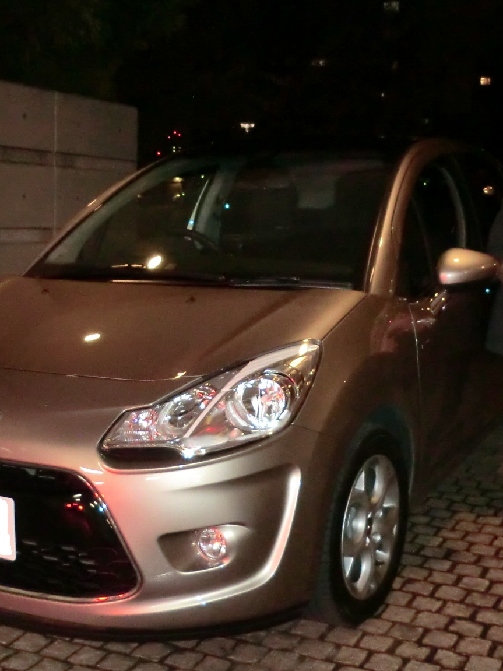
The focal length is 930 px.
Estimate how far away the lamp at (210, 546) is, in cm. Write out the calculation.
Edges: (211, 527), (211, 565)
Physical size ≈ 9.8 cm
Size in pixels = 565 − 527 = 38 px
Distance = focal length × physical size ÷ size in pixels = 930 × 9.8 ÷ 38 = 239.8 cm
